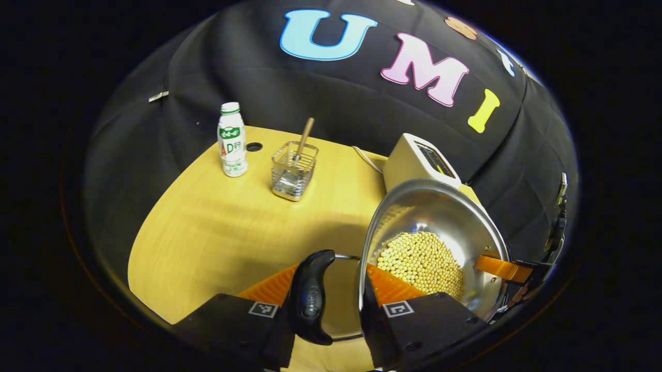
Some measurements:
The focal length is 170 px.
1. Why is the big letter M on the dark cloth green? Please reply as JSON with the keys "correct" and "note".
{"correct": false, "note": "The letter M is pink, not green."}
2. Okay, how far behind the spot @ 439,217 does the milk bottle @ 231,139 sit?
The milk bottle @ 231,139 sits 7.8 centimetres further back.
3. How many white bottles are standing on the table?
There is one white bottle on the table.
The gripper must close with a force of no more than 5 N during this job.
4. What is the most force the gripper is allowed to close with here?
The gripper may close with at most 5 N.
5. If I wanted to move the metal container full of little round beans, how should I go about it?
Keep it level and move it slowly so the beans don't spill.
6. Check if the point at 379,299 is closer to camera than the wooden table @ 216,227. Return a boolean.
True
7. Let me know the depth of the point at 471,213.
Depth: 18.3 centimetres.
